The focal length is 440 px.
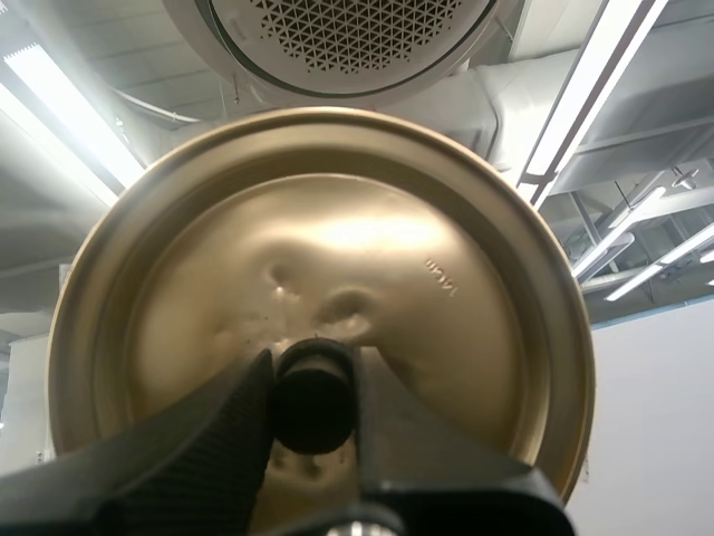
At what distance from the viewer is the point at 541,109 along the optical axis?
2107 millimetres

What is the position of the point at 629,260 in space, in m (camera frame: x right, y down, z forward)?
(2.952, -0.069, 4.798)

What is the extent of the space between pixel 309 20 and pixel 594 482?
2.020ft

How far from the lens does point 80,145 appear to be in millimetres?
1425

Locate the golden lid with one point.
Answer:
(446, 303)

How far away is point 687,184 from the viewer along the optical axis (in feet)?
9.498

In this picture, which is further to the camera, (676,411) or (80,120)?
(80,120)

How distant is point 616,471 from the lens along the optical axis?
19.91 inches

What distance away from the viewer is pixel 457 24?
1.589 ft

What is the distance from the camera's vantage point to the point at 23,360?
3.605 meters

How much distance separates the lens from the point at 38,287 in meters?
3.357

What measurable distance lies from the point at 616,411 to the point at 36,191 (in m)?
3.107

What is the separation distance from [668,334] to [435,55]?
0.461 m

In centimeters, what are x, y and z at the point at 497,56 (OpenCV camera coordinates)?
(69.6, -110.9, 227.0)

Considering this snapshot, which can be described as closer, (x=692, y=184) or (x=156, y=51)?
(x=156, y=51)

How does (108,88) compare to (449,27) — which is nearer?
(449,27)

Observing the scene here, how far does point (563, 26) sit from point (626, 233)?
2781mm

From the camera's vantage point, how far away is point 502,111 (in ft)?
6.924
